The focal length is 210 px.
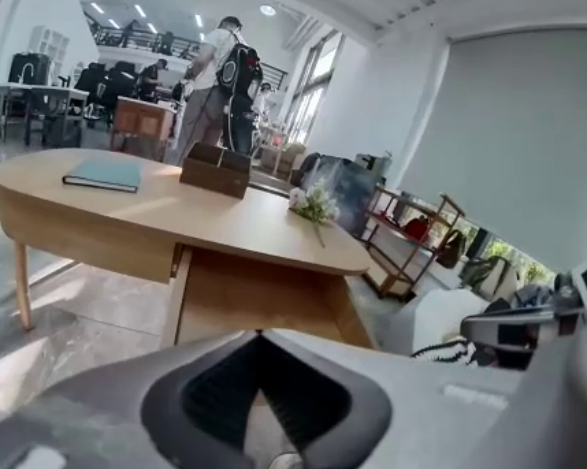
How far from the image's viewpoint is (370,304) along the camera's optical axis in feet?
4.123

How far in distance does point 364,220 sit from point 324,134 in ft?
6.168

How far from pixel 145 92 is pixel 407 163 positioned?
4450mm

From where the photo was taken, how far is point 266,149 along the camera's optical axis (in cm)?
346.9

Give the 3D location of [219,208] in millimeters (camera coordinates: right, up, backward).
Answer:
(-162, 57, -431)

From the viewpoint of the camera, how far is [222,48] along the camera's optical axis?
1.037m

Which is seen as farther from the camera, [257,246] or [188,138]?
[188,138]

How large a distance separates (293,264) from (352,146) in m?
2.510

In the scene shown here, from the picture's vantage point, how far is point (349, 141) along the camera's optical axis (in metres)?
2.530

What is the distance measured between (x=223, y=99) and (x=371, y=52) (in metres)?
2.551

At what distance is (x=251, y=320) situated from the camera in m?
0.336

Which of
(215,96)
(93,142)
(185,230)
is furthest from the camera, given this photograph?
(93,142)

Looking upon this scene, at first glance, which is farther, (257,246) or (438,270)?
(438,270)

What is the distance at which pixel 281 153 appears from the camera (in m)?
3.477

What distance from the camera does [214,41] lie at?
100.5 cm

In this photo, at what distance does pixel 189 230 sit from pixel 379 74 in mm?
3000

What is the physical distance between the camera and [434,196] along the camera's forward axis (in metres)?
1.601

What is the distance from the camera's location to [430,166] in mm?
1654

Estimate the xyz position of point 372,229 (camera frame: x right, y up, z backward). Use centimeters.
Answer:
(76.8, 4.9, -198.4)

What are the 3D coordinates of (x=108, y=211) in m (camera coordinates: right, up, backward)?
(-0.274, 0.033, -0.231)

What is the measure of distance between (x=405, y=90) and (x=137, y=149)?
3000 mm

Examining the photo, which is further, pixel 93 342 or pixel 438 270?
pixel 438 270

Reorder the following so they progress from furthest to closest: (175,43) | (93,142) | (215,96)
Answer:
(175,43)
(93,142)
(215,96)
